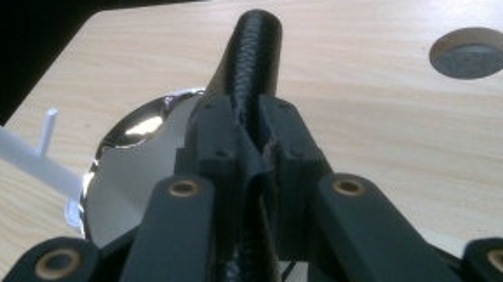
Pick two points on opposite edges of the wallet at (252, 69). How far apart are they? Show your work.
Physical span ≈ 2.4 cm
Opposite edges: (225, 57), (276, 80)
Span in pixels = √((276 − 225)² + (80 − 57)²) = 56 px
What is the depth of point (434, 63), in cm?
28.8
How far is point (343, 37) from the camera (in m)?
0.342
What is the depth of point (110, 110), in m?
0.448
